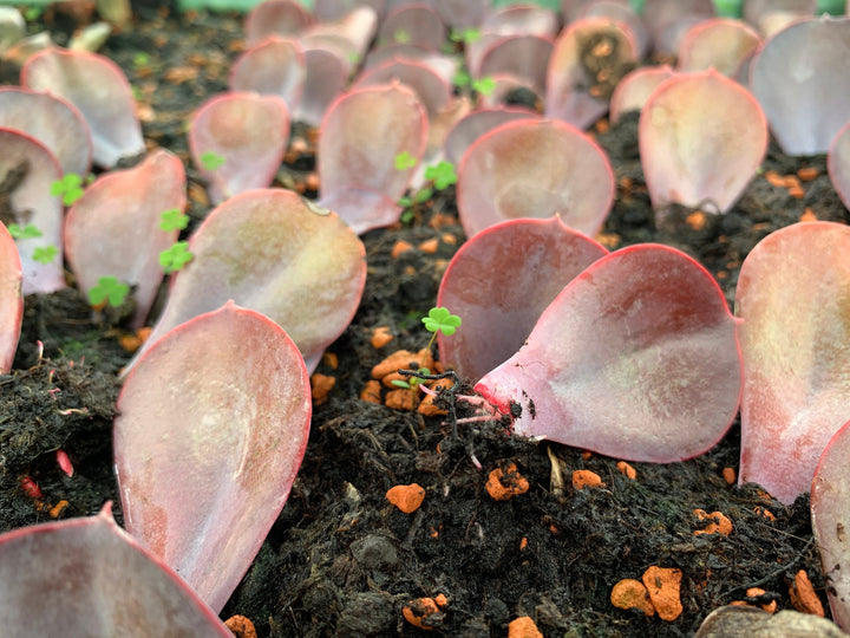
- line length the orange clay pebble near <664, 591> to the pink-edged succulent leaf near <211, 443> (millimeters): 80
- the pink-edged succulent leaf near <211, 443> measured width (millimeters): 33
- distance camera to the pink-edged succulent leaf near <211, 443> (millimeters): 200
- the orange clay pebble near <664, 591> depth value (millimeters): 185
